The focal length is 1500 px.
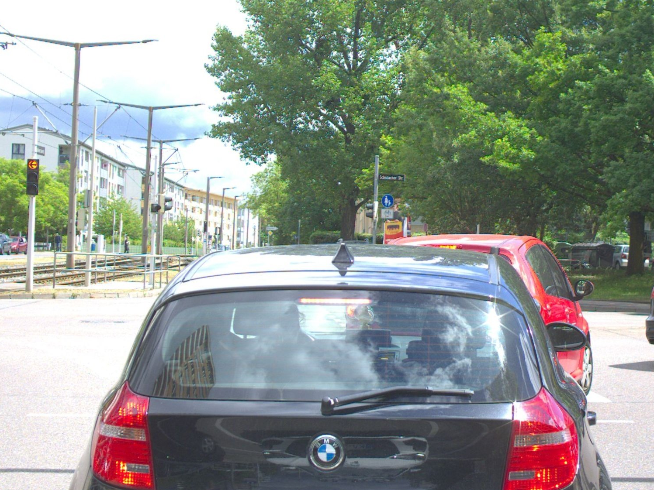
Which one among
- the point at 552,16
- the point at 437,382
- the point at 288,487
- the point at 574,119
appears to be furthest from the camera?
the point at 552,16

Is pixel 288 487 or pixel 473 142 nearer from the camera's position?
pixel 288 487

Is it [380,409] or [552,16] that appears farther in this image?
[552,16]

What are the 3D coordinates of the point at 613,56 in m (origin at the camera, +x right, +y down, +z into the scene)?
(8.53, -5.58, 44.54)

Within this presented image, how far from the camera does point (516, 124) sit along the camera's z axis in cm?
4494

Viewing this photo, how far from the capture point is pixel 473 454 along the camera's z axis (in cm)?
410

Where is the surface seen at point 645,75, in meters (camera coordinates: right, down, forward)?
(9.31, -4.94, 43.71)

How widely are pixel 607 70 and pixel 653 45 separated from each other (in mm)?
5365

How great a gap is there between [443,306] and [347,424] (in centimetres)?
47

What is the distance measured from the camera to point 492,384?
476 centimetres

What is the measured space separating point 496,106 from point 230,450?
4142cm

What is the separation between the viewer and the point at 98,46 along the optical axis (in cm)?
6318

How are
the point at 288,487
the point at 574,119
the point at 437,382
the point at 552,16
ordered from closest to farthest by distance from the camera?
1. the point at 288,487
2. the point at 437,382
3. the point at 574,119
4. the point at 552,16

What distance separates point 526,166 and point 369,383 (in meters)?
39.2

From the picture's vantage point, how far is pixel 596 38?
4629 centimetres

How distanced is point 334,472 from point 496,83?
159 ft

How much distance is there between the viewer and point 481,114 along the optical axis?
147 feet

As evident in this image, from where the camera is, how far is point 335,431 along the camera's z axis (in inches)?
160

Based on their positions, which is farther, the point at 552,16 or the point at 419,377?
the point at 552,16

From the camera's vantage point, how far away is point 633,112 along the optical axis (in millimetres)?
38347

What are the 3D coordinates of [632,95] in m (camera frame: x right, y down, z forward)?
(9.24, -4.51, 45.17)

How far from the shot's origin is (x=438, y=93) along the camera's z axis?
181ft

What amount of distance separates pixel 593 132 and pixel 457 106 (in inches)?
499
